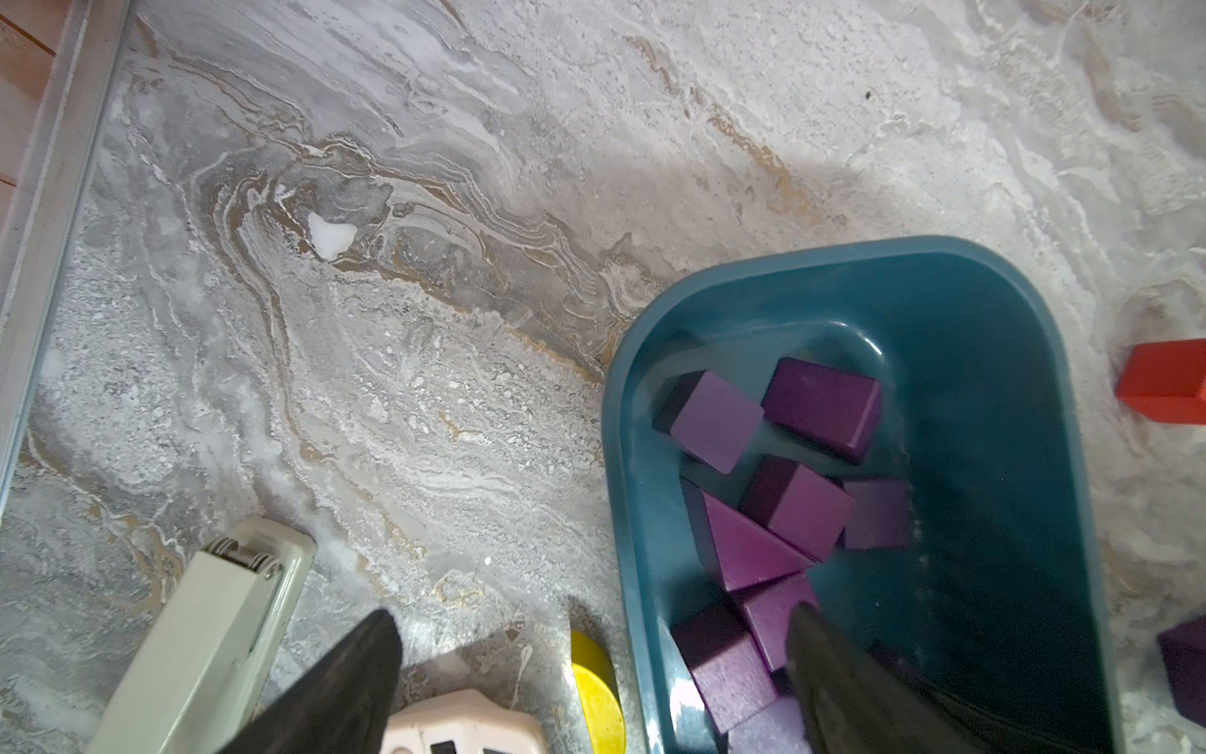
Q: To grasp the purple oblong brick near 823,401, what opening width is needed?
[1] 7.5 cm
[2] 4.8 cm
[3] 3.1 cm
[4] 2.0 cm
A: [3] 3.1 cm
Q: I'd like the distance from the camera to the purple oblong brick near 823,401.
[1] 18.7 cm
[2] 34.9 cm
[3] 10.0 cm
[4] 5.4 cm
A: [1] 18.7 cm
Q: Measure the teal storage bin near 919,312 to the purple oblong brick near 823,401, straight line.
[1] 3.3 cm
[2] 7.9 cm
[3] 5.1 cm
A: [3] 5.1 cm
